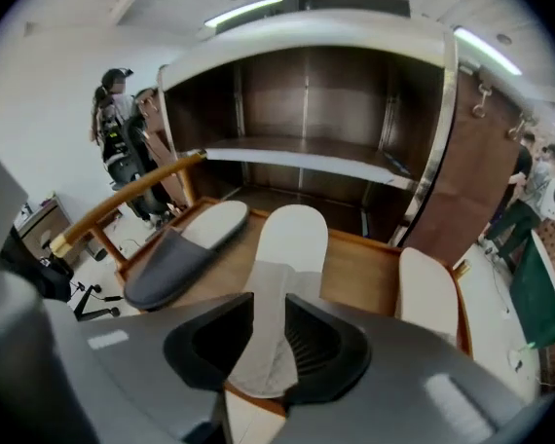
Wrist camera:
The estimated depth of the dark slipper at pixel [166, 263] from the camera is 0.20 m.
Seen from the camera, the wooden rack at pixel [373, 267] lies at a depth of 0.22 m.
The z-distance from the camera to the steel shelf at pixel [299, 155] is 0.33 m.
Judging by eye, the spot at [233, 278] is 0.22 m from the camera.
In the comparison between the spot at [298, 131] and the spot at [195, 202], the closer to the camera is the spot at [195, 202].
Measured from the camera, the spot at [277, 241] is 0.25 m away.
The actual distance between the wooden rack at pixel [373, 267] and the dark slipper at pixel [166, 263] is close to 0.34 m.
The spot at [340, 196] lies at roughly 0.75 m from the camera.
